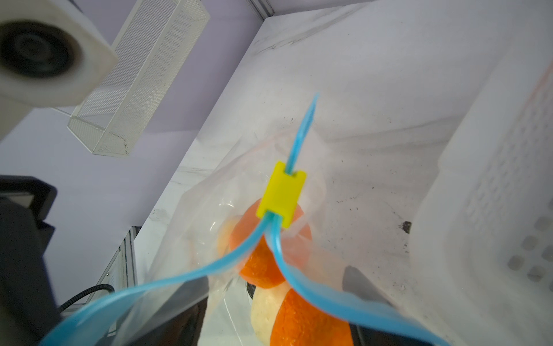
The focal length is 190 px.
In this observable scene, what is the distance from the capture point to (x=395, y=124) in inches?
9.02

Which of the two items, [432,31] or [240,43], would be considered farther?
[240,43]

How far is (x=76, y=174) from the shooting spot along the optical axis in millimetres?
475

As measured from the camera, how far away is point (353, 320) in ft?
0.252

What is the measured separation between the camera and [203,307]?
9.2 centimetres

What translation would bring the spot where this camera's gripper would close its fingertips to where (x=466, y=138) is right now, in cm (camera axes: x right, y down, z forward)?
(10.3, -6.5, 0.8)

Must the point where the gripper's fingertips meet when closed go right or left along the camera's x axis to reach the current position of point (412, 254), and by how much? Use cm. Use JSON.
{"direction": "right", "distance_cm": 7.2}

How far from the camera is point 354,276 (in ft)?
0.275

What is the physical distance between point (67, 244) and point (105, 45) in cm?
71.8

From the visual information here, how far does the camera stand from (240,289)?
0.280 metres

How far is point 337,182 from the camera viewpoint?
0.811 feet

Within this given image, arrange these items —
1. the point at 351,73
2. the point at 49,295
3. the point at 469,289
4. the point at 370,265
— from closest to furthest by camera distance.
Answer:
the point at 49,295 < the point at 469,289 < the point at 370,265 < the point at 351,73

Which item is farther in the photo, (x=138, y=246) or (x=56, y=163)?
(x=138, y=246)

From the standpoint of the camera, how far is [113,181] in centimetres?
52.6

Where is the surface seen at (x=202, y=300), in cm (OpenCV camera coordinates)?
(-3.2, 5.7, 8.9)

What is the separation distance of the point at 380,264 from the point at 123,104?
43.8 cm

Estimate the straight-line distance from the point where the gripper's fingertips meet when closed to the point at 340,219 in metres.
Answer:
0.157

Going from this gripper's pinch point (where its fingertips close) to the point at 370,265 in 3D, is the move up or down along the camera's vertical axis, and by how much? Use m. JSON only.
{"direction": "down", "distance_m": 0.042}

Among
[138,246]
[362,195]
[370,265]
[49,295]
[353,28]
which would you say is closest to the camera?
[49,295]

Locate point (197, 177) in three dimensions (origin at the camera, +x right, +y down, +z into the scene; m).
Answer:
(-0.180, 0.023, 0.464)

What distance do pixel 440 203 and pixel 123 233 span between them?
0.763 m

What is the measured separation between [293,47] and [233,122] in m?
0.198

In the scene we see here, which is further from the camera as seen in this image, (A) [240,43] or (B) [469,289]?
(A) [240,43]

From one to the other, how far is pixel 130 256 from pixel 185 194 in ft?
0.854

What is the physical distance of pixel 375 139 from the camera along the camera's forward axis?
237mm

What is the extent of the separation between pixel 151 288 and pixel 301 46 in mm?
433

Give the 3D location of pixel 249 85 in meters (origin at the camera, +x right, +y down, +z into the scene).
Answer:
(-0.056, -0.183, 0.463)
